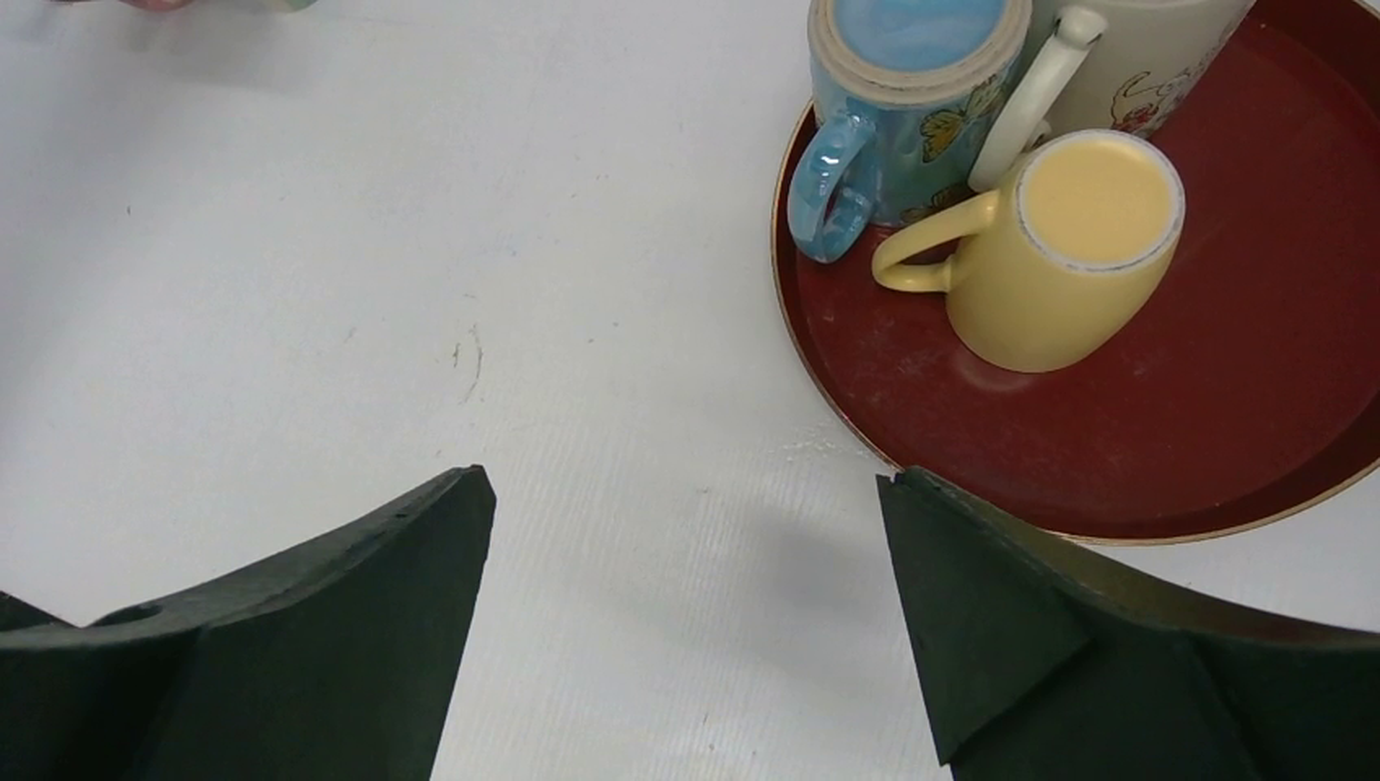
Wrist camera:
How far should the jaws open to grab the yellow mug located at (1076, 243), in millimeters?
113 millimeters, roughly.
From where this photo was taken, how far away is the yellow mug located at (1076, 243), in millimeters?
Around 246 millimeters.
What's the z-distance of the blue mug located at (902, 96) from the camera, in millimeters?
Roughly 264 millimeters from the viewpoint.
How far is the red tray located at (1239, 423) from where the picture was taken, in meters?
The red tray located at (1239, 423) sits about 0.312 meters away.
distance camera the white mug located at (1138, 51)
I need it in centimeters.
It's 27.1 centimeters away.
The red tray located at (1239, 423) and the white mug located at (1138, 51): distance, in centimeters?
Somewhere around 17.2 centimeters.
